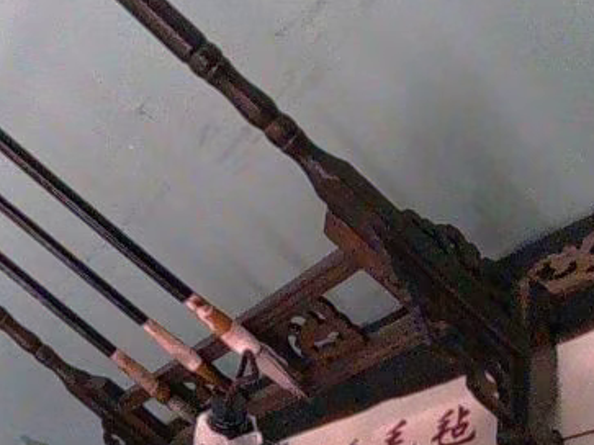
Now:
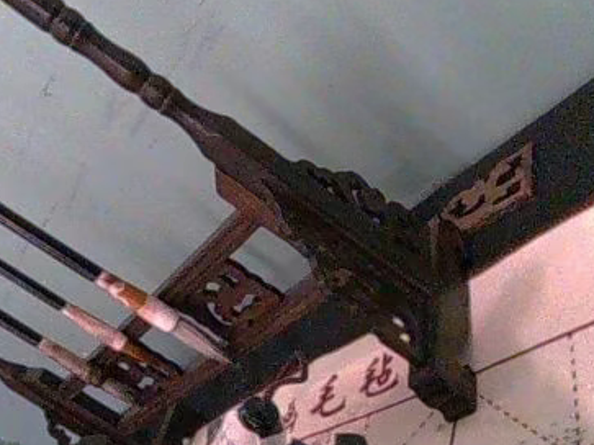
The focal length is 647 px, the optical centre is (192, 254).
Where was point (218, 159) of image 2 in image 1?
[331, 201]
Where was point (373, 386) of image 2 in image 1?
[447, 438]
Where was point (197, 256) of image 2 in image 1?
[289, 289]
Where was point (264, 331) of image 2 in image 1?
[342, 370]
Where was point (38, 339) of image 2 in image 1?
[112, 350]
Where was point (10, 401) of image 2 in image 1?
[52, 402]
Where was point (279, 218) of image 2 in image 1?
[386, 264]
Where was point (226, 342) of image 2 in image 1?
[301, 375]
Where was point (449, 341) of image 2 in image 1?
[538, 403]
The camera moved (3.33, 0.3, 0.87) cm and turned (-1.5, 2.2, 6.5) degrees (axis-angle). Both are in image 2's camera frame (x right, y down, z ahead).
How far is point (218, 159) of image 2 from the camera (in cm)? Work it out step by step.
Same point in image 1: (331, 201)
Lens distortion: small
Without the rotation = (331, 201) rotated by (1.5, -2.2, -6.5) degrees = (298, 170)
Disparity in x = 298 - 218 = 80 px
Pixels from centre = 298 - 192 = 106 px
Depth = (focal length * move right - pixels from centre * move ahead) / disparity = (647 * 3.33 - 106 * 0.87) / 80 = (2154.51 - 92.22) / 80 = 2062.29 / 80 = 25.8 cm
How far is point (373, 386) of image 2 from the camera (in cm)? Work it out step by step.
Same point in image 1: (447, 438)
Lens distortion: small
Without the rotation = (447, 438) rotated by (1.5, -2.2, -6.5) degrees = (435, 389)
Disparity in x = 435 - 373 = 62 px
Pixels from centre = 435 - 192 = 243 px
Depth = (focal length * move right - pixels from centre * move ahead) / disparity = (647 * 3.33 - 243 * 0.87) / 62 = (2154.51 - 211.41) / 62 = 1943.1 / 62 = 31.3 cm
